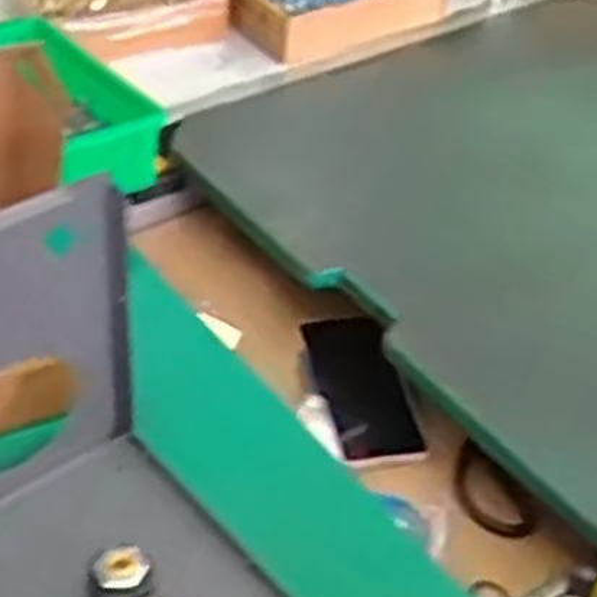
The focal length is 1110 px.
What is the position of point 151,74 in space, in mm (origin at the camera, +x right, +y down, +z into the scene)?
(-158, -240, 1170)

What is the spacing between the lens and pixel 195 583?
0.65 metres

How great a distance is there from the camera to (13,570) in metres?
0.65

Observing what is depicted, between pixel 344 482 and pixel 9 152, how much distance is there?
31.8cm

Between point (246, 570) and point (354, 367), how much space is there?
12.04 inches

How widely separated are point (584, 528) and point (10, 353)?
15.16 inches

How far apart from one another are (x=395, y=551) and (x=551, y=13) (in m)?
0.83

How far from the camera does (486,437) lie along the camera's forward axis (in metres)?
0.78

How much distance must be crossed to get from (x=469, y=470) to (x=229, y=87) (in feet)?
1.73

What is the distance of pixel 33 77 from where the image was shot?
681 mm

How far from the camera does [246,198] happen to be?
4.350ft

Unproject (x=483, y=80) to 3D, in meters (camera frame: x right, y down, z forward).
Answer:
(0.204, -0.243, 1.249)

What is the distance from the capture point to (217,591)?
65.1cm

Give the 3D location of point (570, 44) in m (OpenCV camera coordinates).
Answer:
(0.302, -0.286, 1.268)

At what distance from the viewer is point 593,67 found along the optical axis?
1.22 meters

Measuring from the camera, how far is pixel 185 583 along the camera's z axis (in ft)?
2.13

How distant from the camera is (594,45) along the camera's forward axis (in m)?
1.25
